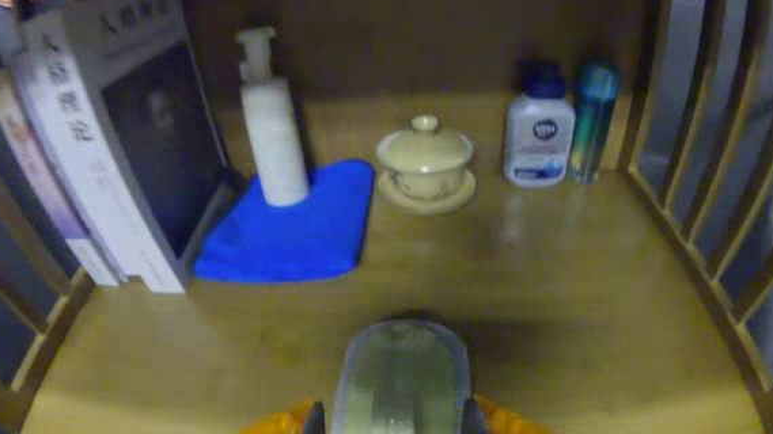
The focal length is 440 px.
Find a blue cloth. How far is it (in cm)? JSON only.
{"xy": [291, 243], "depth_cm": 33.6}
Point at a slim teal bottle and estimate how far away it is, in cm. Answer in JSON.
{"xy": [599, 80], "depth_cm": 33.3}
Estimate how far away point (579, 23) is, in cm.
32.0
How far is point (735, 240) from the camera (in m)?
0.246
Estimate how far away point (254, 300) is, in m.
0.312
